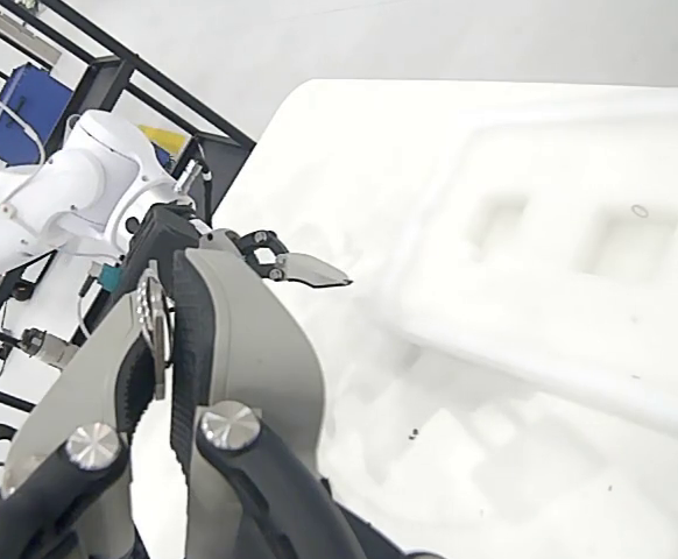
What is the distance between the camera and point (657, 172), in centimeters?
Somewhere near 41.3 cm.
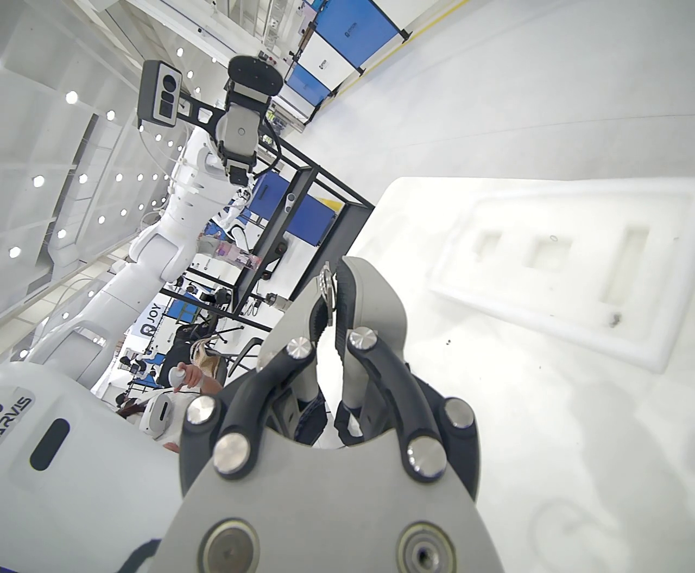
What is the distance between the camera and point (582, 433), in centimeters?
Somewhere near 25.3 cm.
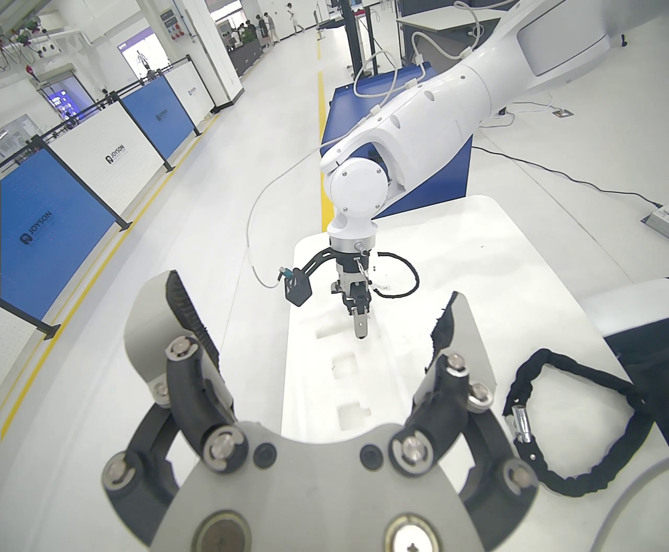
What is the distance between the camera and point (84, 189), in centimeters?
Somewhere near 254.6 cm.
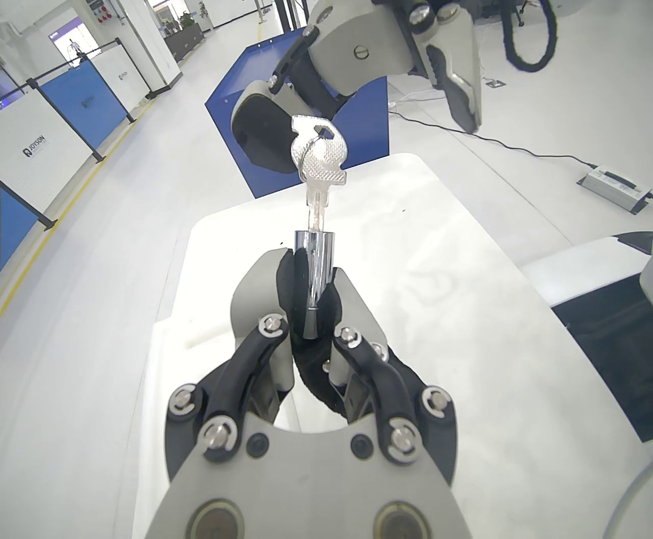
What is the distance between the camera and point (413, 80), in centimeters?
Somewhere near 224.6 cm.
